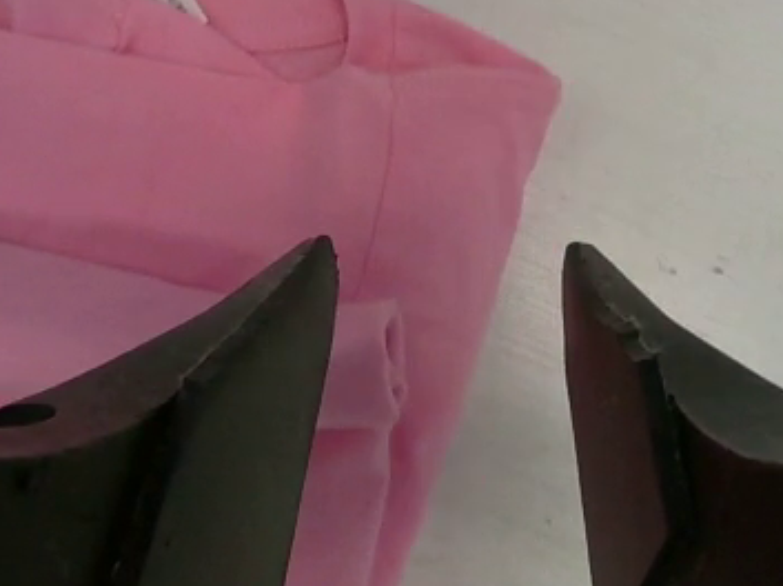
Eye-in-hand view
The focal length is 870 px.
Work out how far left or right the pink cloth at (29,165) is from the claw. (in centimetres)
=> Left 14.0cm
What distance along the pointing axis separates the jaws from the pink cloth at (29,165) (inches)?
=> Around 3.7in
